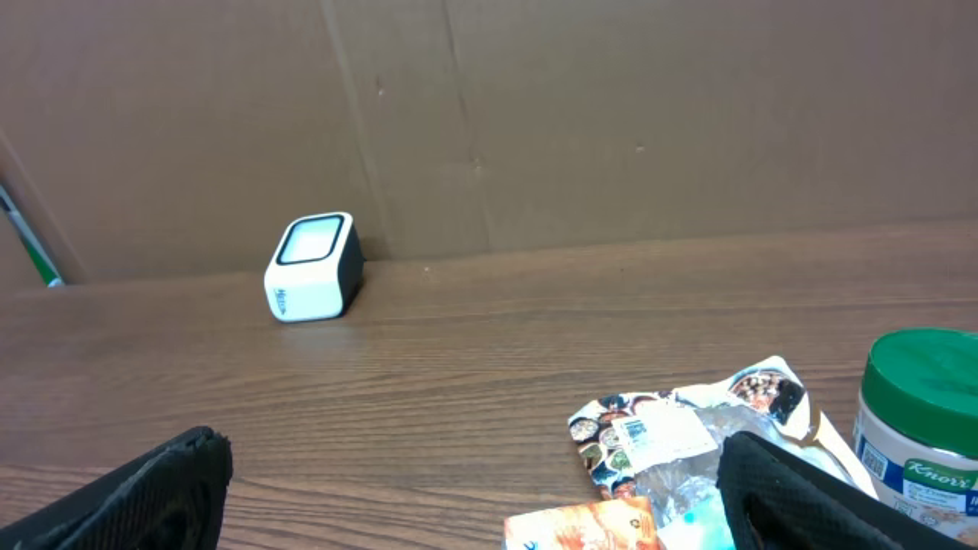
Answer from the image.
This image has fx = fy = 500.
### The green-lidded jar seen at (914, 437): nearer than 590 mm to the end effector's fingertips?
Yes.

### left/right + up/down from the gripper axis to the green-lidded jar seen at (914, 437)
194 mm to the right; 89 mm down.

